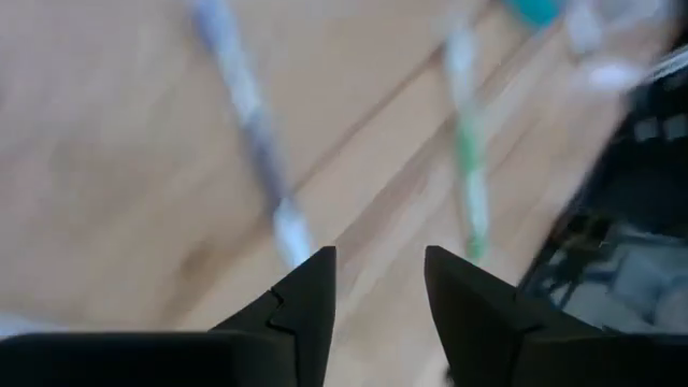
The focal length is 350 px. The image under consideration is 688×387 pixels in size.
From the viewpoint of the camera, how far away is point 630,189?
0.397 meters

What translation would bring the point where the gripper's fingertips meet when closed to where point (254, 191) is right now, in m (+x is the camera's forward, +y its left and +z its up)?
(0.084, 0.062, 0.022)

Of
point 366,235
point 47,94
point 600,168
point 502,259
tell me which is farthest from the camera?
point 600,168

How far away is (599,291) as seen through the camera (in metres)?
0.322

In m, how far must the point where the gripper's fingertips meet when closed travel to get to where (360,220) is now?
0.125

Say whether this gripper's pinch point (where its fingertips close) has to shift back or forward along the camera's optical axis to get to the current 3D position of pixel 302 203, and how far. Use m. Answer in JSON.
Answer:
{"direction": "forward", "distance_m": 0.101}

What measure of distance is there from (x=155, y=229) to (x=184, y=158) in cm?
3.8

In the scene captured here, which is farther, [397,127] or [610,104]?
[610,104]

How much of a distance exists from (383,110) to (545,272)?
0.242m

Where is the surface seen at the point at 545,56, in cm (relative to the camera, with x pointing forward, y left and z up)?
(33.0, -19.0, 13.4)

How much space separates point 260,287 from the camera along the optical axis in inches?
7.90

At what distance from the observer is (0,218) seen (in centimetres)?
14.0

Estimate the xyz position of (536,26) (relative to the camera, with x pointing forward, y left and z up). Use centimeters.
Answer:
(31.9, -17.6, 15.8)

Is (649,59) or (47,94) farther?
(649,59)

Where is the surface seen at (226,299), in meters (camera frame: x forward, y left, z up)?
(0.191, 0.066, -0.056)

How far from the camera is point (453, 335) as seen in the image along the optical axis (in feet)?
0.276

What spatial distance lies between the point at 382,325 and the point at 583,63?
1.139 ft

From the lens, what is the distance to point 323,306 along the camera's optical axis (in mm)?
80

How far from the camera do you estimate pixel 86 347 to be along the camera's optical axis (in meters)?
0.036

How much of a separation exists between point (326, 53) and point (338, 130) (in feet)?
0.153

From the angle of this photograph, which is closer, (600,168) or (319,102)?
(319,102)

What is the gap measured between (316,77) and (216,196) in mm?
90

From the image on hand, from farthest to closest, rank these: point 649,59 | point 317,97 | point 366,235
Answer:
point 649,59 > point 366,235 > point 317,97

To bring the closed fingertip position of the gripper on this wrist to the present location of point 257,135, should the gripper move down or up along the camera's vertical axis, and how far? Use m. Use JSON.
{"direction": "up", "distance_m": 0.052}

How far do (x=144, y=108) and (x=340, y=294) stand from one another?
6.11 inches

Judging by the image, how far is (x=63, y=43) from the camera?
145 millimetres

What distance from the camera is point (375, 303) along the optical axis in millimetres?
247
